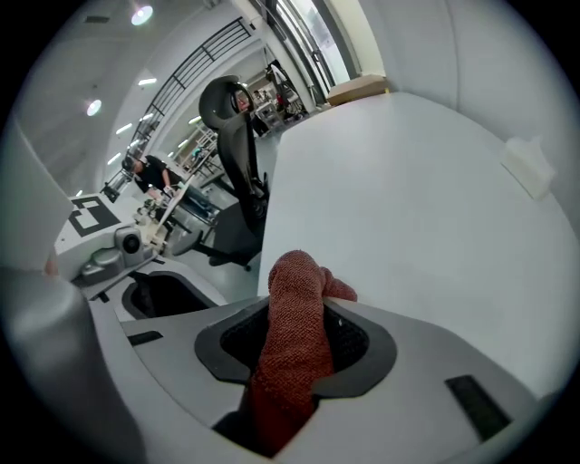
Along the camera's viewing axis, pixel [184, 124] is 3.106m out.
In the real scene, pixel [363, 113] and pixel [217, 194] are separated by 3.230m, point to point.
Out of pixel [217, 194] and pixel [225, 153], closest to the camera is pixel [225, 153].
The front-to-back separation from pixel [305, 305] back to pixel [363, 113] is 0.271m.
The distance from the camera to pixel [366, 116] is 0.332m.
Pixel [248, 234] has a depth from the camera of 0.776m.
